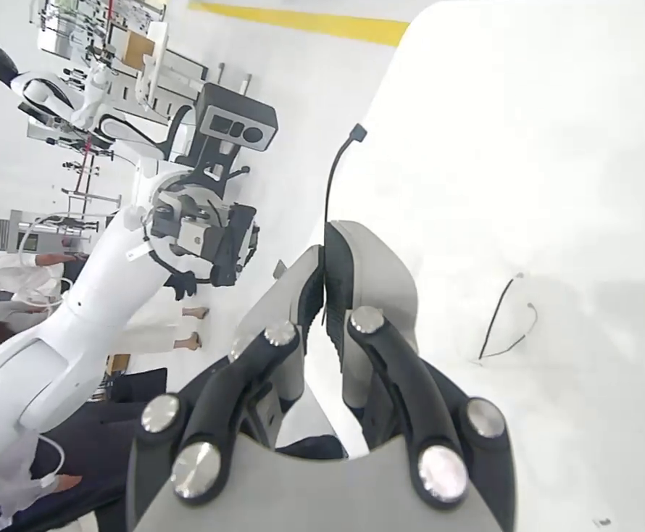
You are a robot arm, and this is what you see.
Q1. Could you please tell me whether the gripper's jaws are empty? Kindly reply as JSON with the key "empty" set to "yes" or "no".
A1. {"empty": "no"}

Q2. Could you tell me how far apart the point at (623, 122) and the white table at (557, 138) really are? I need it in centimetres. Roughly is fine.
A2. About 5cm.

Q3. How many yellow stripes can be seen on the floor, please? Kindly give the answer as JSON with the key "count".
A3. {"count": 1}

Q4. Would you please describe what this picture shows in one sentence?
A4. A gripper holds a thin dark strip beside a white surface with another thin dark looped piece on it, while a white robot arm, people and lab equipment appear on the left.

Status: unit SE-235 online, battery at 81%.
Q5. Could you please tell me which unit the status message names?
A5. Unit SE-235

